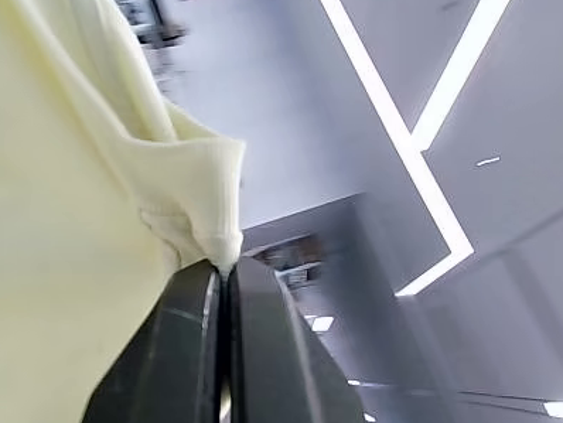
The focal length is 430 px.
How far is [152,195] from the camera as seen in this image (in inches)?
3.75

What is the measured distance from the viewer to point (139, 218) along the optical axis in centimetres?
10.4

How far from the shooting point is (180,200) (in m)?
0.091

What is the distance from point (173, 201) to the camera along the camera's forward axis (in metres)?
0.093

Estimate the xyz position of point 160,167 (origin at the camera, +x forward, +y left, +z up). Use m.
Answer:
(0.092, 0.026, 0.010)

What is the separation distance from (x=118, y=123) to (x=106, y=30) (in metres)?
0.022

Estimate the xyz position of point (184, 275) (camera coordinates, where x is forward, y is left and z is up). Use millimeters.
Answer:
(77, 18, -12)

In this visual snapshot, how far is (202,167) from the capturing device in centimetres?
8.8

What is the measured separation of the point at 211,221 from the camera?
0.085 m

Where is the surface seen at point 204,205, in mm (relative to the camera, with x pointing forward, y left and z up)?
(87, 16, 1)

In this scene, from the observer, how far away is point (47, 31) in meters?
0.098

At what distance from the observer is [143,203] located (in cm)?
9.7

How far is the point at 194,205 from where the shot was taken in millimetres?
88
